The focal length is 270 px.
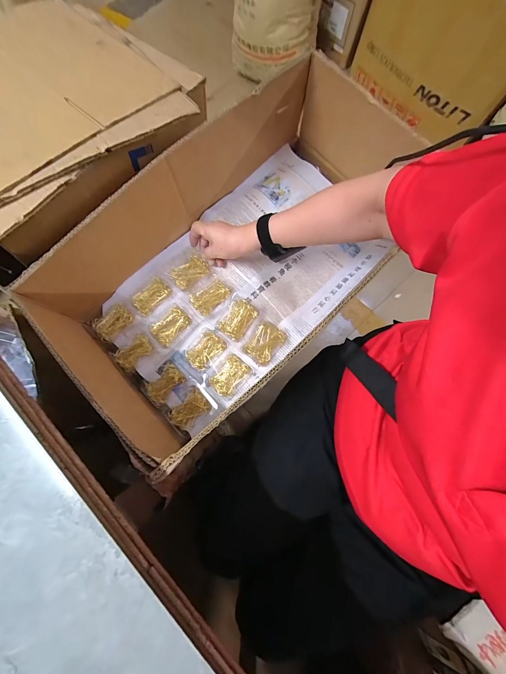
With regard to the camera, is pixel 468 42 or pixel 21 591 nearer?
pixel 21 591

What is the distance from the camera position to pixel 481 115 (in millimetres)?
1029

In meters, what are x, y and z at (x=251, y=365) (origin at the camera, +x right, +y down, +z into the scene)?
(-0.003, 0.052, 0.496)

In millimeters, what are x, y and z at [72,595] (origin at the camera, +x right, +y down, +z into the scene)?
(-161, 231, 243)

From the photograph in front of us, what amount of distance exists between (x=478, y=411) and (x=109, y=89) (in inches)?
26.10

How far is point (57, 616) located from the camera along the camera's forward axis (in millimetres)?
242

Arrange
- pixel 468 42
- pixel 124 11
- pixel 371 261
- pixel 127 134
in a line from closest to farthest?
pixel 127 134
pixel 371 261
pixel 468 42
pixel 124 11

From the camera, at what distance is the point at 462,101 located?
1.02m

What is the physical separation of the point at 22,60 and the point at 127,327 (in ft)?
1.55

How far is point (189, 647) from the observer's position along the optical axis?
235 mm

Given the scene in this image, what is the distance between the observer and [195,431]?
49.6 cm

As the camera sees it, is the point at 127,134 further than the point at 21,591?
Yes

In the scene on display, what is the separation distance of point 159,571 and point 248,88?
1905mm

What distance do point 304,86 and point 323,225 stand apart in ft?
0.97

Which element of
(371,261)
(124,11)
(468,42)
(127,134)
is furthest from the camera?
(124,11)

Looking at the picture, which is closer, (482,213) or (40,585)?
(482,213)

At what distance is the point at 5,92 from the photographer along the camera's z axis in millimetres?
427

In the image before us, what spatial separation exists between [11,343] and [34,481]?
1.622ft

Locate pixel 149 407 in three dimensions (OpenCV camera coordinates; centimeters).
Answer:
(-18.6, 12.5, 48.5)

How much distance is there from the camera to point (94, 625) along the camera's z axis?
240mm

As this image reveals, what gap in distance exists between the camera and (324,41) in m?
1.27

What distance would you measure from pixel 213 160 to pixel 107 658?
25.48 inches

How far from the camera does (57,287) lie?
0.41 metres
